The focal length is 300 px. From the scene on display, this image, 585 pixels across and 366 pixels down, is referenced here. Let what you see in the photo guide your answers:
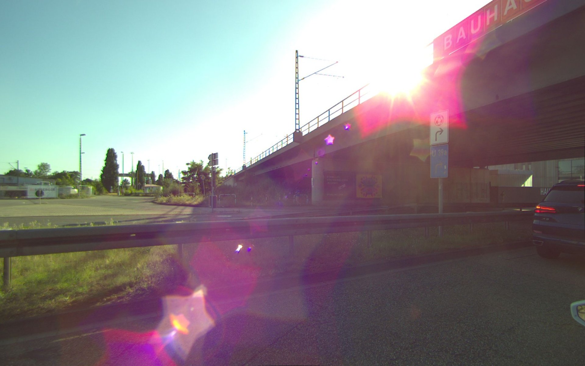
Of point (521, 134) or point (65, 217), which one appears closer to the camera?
point (65, 217)

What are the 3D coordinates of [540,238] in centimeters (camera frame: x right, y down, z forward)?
(512, 107, 624)

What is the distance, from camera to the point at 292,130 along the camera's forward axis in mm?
30011

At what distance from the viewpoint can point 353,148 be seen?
27.6 metres

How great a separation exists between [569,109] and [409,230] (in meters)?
11.3

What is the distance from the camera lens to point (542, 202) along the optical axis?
6.28 meters

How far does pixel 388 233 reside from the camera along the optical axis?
783 cm

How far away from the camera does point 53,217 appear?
1218 cm

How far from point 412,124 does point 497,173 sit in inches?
1415

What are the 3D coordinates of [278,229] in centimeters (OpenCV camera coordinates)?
(-28, 72, 514)

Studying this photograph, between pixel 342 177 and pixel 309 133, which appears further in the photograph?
pixel 342 177

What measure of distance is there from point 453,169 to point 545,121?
24413mm

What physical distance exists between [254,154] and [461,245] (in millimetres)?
52555

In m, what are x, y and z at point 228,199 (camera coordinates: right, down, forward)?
(-6.19, 1.23, 28.18)

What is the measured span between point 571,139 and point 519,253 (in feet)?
72.7

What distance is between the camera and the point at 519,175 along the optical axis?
46278 mm

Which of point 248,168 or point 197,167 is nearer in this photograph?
point 197,167

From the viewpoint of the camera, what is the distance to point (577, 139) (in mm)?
22304

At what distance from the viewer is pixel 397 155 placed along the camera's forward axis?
33157 mm

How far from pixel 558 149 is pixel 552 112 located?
17.5 metres

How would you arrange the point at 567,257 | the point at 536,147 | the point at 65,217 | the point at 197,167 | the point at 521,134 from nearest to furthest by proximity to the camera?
the point at 567,257 < the point at 65,217 < the point at 521,134 < the point at 536,147 < the point at 197,167

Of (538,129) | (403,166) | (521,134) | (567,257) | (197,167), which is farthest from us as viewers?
(197,167)

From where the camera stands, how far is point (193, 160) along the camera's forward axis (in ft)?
180
